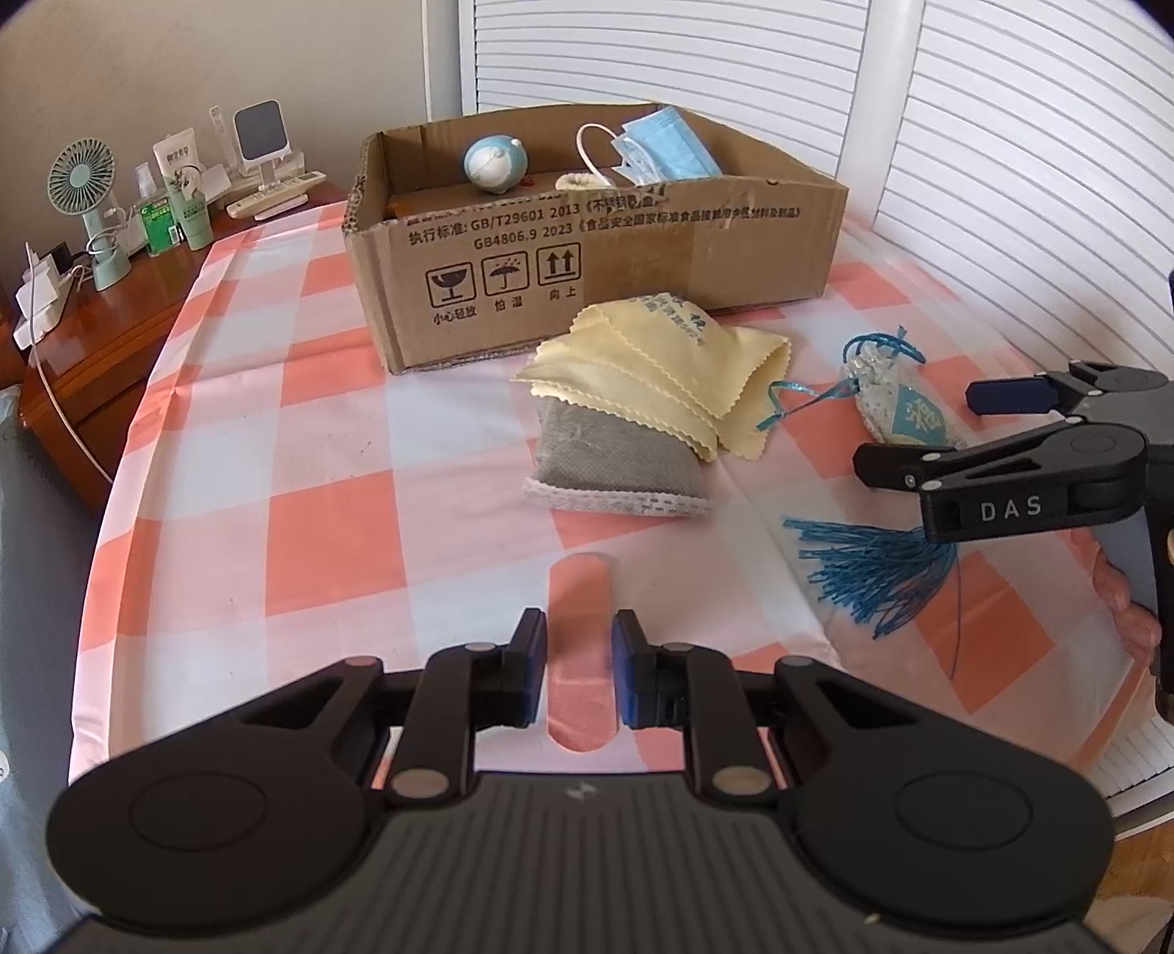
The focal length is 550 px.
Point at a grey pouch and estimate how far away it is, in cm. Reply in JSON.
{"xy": [596, 461], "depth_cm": 19.2}
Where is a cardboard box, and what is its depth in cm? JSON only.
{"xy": [462, 273], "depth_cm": 21.2}
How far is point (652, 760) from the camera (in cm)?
13.3
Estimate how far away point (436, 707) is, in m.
0.08
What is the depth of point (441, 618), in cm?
16.9
